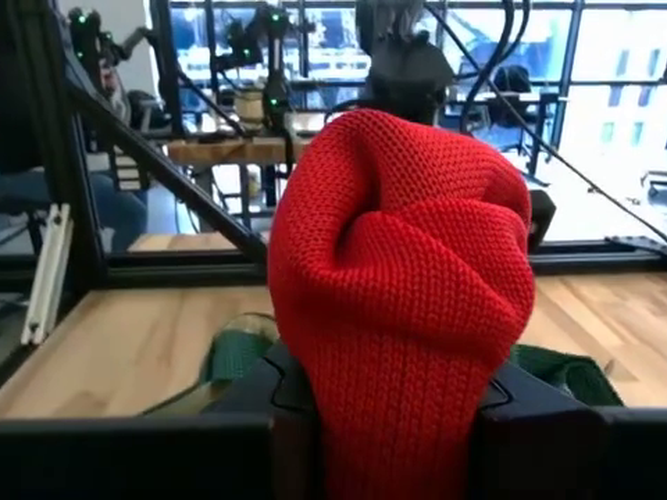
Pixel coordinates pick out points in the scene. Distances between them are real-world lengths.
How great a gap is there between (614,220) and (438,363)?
11.742 feet

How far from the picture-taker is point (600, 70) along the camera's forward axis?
4.272 metres

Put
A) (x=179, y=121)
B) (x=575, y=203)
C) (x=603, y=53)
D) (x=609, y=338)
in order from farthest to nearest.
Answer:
(x=603, y=53) > (x=575, y=203) > (x=179, y=121) > (x=609, y=338)

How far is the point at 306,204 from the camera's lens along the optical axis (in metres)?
0.073

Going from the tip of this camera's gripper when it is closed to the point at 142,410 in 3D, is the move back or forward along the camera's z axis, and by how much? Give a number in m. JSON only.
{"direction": "forward", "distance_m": 0.238}

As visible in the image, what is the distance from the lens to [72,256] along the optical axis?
20.02 inches

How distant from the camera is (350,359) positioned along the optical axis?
6.5 cm

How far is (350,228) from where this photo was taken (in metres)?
0.073

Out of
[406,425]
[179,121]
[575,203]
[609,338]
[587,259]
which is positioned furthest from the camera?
[575,203]

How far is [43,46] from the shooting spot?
430mm

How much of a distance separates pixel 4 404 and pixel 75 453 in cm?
41.1

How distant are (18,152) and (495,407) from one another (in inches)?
87.56

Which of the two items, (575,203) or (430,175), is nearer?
(430,175)

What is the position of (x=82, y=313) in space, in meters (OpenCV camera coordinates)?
(-0.270, 0.068, 0.483)

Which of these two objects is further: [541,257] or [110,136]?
[541,257]

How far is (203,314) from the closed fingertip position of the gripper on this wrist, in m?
0.405

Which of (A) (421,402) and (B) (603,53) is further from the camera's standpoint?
(B) (603,53)

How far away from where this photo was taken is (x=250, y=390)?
0.211 feet

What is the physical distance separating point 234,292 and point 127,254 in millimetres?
163

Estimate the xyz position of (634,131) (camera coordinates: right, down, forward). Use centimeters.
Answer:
(289.6, -114.3, 431.8)

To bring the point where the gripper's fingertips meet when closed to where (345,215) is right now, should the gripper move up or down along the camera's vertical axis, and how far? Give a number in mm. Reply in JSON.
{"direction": "up", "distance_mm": 23}

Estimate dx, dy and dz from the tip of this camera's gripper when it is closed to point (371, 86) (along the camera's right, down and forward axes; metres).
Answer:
(0.020, -0.144, 0.238)

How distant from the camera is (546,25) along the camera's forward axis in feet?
13.866

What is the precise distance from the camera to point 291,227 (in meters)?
0.072

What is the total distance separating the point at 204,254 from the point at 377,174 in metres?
0.535

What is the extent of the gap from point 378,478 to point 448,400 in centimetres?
1.5

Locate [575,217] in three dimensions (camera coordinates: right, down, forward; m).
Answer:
(1.688, -0.228, 3.139)
